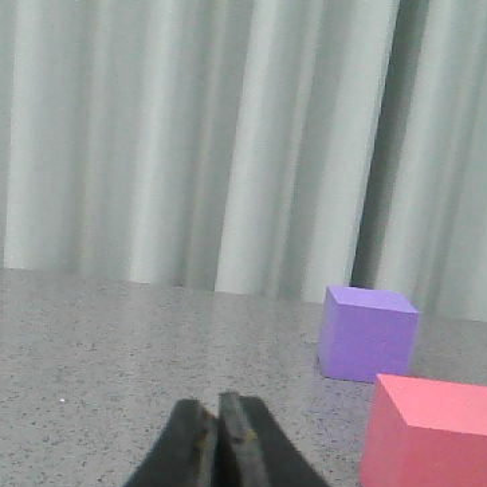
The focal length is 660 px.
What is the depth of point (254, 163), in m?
0.686
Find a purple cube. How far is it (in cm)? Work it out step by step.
Location: (368, 334)
Edges: (362, 380), (374, 290)
Size in pixels = √((374 - 362)² + (380 - 290)²) = 91 px
Actual size ≈ 7.4 cm
Depth = focal length × actual size / size in pixels = 660 × 7.4 / 91 = 53.7 cm
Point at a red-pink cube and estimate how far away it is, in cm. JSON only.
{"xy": [451, 456], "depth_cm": 29.4}
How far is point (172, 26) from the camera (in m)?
0.652
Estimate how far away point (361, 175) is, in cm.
69.4
